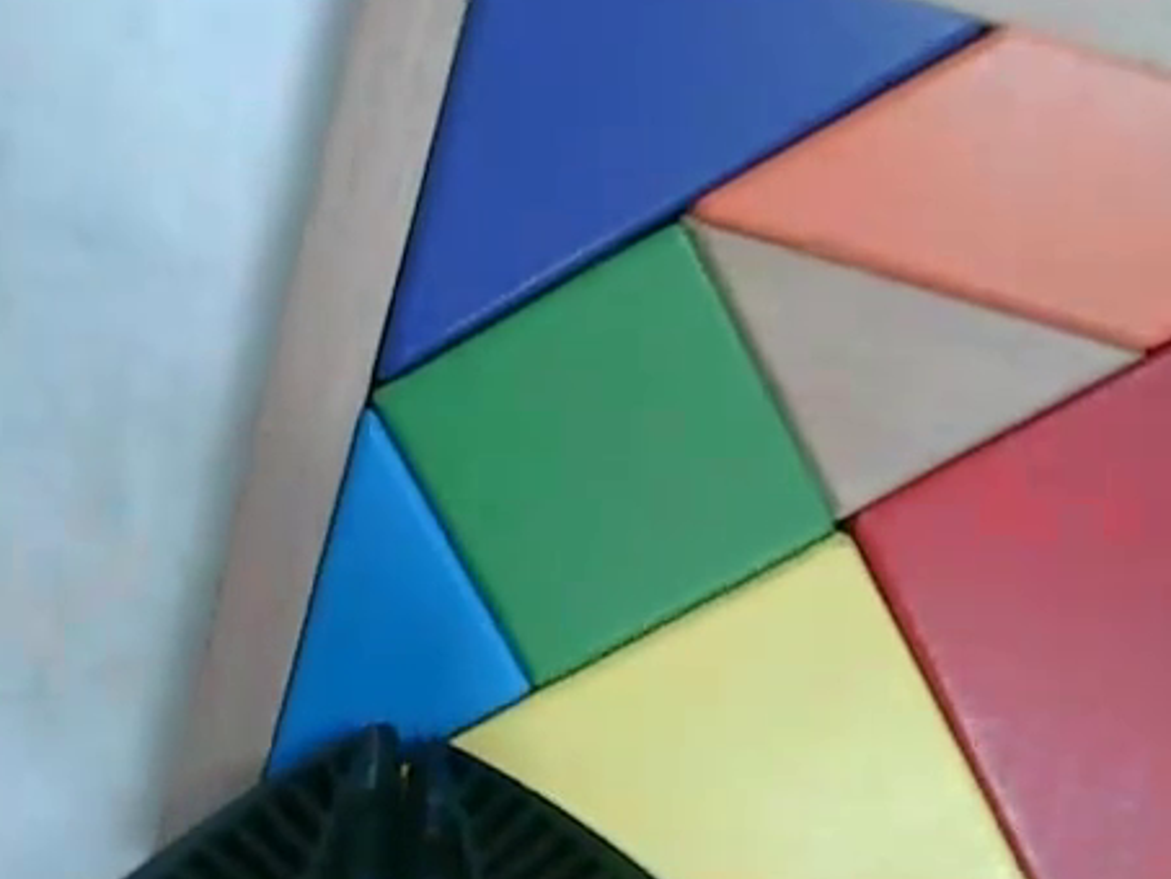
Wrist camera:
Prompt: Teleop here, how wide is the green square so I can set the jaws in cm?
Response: 3.6

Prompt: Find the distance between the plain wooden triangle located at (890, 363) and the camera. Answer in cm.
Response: 11.9

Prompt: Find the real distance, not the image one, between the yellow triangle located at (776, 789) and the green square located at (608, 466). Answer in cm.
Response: 4.1

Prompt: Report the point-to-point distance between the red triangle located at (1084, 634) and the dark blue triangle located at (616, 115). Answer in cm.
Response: 7.4

